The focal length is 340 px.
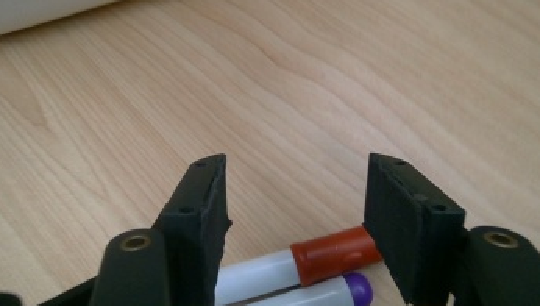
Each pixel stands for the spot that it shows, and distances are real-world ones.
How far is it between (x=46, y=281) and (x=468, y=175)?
0.20 meters

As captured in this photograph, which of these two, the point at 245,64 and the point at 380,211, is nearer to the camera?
the point at 380,211

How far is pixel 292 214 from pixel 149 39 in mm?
122

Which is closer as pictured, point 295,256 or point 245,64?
point 295,256

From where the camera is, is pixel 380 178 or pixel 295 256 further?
pixel 295 256

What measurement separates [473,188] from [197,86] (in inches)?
5.65

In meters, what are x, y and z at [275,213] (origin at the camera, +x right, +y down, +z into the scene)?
(0.002, 0.027, 0.155)

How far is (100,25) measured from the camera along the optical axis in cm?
18.8

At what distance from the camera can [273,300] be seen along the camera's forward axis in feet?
0.43

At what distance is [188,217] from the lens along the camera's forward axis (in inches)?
2.77

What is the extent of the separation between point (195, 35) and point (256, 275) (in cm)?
13.0

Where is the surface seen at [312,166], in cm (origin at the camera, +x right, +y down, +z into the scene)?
(2.0, 0.6, 16.2)

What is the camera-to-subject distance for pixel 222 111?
0.17 meters

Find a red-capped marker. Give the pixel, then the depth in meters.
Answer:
(333, 250), 0.135 meters

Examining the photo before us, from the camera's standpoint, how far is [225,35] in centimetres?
18.6

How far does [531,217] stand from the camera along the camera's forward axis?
0.506ft

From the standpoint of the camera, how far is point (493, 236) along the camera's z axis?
0.07 meters

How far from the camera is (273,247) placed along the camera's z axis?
0.15m
